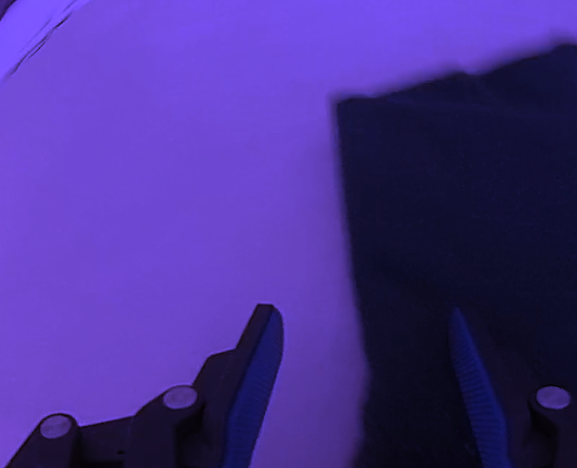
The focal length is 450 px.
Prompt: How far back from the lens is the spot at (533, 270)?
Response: 11.4 cm.

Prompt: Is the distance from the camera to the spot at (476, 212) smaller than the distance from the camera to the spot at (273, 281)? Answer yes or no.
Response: Yes.

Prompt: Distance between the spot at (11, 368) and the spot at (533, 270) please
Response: 22.9 cm.

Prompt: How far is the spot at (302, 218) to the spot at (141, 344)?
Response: 8.2 cm.

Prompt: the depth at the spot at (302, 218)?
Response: 17.8 cm.

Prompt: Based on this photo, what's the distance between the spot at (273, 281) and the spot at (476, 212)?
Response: 7.6 cm.

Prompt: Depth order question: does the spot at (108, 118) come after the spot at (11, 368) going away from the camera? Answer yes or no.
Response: Yes.

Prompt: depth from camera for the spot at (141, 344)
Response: 16.6 cm.

